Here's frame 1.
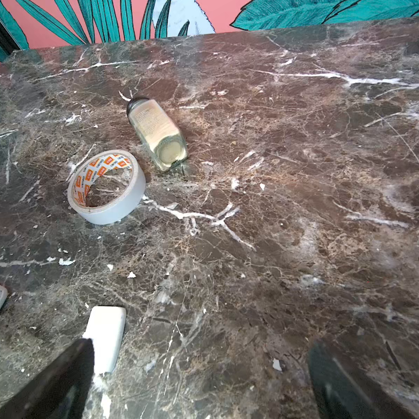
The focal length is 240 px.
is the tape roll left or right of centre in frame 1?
left
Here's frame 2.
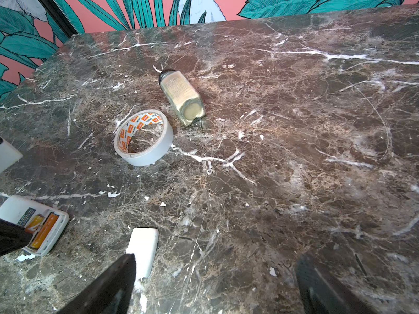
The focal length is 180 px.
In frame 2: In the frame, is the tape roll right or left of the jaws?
left
